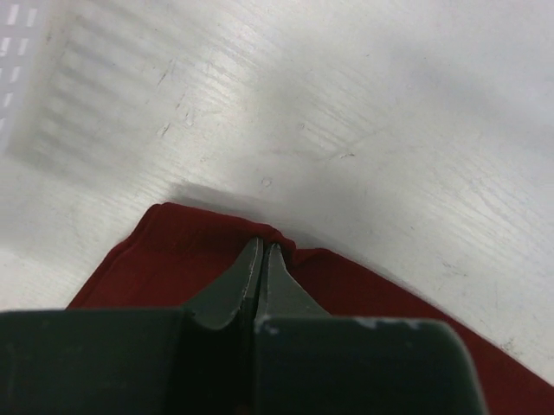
1. How far from the camera would you say the point at (358, 252) is? Answer in inches.
6.7 inches
2. what is distance of the point at (355, 105) to the camera
Answer in inches.
5.9 inches
3. How far would I have to move to get from the point at (355, 105) to the point at (134, 149) in a straight line? Answer in inches.
4.0 inches
4. What's the camera depth reading for the point at (134, 149)? Answer in inches.
6.1 inches
